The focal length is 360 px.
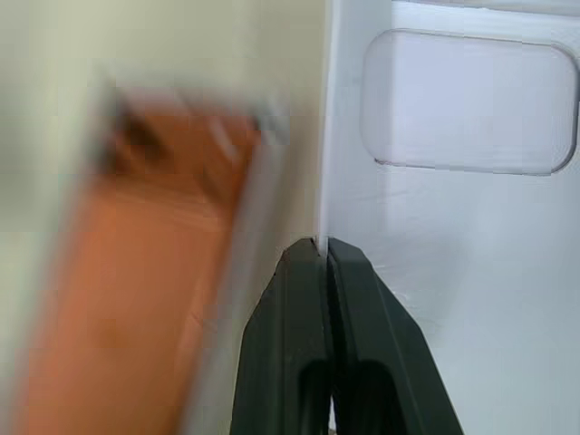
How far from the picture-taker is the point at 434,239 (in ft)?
0.37

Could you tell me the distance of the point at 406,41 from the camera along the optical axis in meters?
0.12

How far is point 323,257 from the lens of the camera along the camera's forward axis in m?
0.08

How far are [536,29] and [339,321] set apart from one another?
0.402ft

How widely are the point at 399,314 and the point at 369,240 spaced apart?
45mm

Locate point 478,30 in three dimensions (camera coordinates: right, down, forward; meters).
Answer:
(0.065, -0.062, 0.118)

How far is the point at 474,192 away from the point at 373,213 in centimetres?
3.4

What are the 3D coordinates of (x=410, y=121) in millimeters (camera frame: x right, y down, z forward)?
(41, -31, 115)

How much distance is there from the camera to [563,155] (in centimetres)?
11.5

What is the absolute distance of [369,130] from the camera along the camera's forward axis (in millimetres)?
114

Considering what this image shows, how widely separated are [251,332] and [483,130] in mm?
100

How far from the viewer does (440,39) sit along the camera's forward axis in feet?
0.38

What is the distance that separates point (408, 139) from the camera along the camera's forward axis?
0.12m

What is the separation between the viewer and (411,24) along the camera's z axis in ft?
0.38

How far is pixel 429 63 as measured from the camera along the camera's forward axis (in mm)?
116

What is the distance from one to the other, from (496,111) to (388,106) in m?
0.04

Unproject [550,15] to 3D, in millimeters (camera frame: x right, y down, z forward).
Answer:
(89, -68, 119)

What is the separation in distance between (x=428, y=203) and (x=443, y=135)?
0.076 feet
